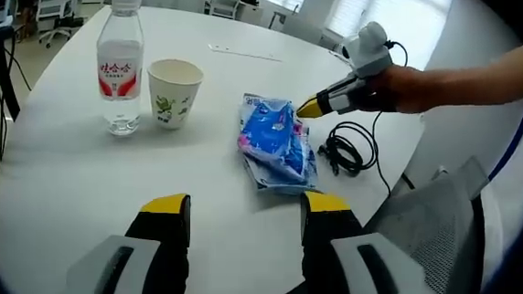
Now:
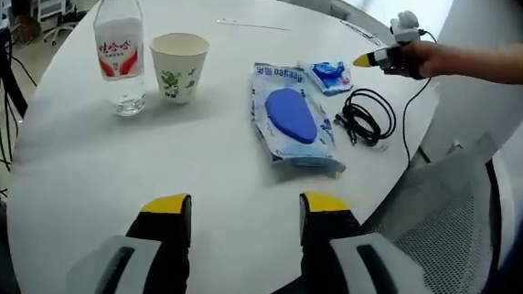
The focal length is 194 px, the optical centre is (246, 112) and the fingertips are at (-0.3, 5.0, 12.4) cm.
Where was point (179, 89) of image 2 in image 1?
[172, 114]
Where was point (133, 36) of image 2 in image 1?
[134, 61]
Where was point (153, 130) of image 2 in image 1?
[144, 150]
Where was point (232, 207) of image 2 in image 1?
[220, 229]
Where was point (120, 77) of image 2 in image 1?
[117, 97]
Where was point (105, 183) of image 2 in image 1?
[95, 197]
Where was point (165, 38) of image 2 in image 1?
[162, 64]
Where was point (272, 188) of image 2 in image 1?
[259, 213]
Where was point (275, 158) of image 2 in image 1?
[260, 186]
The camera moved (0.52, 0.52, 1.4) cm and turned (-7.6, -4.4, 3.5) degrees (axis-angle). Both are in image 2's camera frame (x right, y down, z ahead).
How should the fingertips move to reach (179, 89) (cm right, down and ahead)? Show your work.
Match in image 1: (172, 114)
Lens distortion: small
Without the rotation = (172, 114) rotated by (7.6, 4.4, -3.5) degrees = (188, 92)
Shift in x = 188 − 179 = 9 px, too small to triangulate
Depth by eye ≈ 23.2 cm
Right of the camera ≈ -8.4 cm
Down from the camera ≈ -2.9 cm
From the fingertips = (right, down, depth) − fingertips = (-8.4, -2.9, 23.2) − (-0.3, 5.0, 12.4) = (-8.1, -7.9, 10.8) cm
Is that point where the fingertips would close? no
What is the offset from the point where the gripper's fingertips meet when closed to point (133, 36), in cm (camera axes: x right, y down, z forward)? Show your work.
Match in image 1: (134, 61)
Lens distortion: too large to triangulate
Depth by eye ≈ 15.6 cm
Right of the camera ≈ -11.0 cm
Down from the camera ≈ -7.4 cm
From the fingertips = (right, down, depth) − fingertips = (-11.0, -7.4, 15.6) − (-0.3, 5.0, 12.4) = (-10.7, -12.4, 3.2) cm
Is that point where the fingertips would close? no
